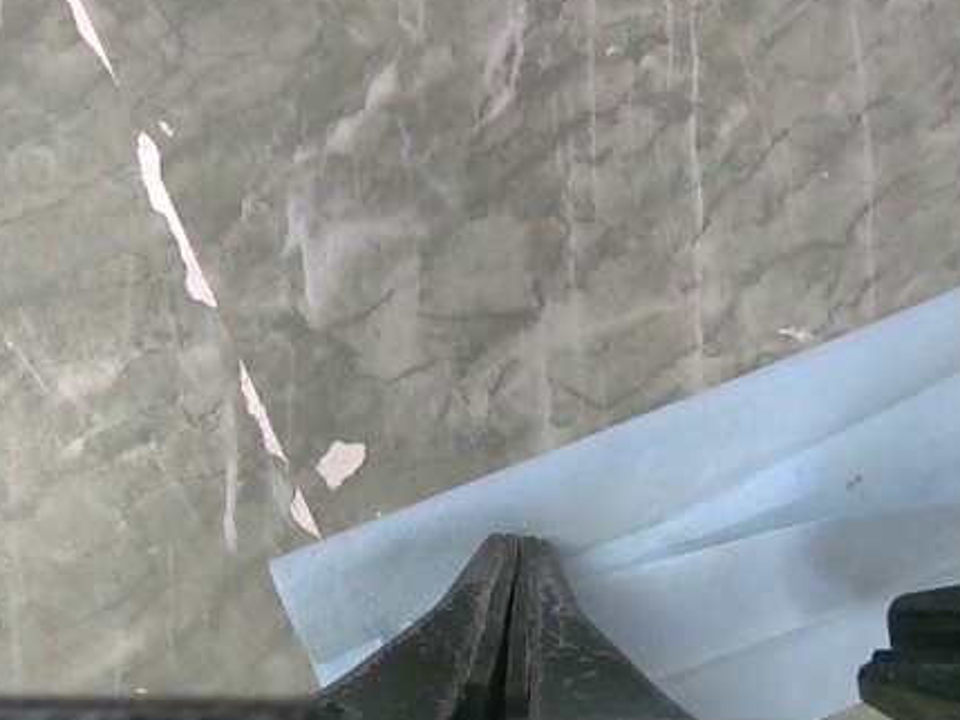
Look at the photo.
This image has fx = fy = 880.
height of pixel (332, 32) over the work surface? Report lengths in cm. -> about 0.0 centimeters
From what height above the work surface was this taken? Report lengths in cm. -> about 15.4 centimeters
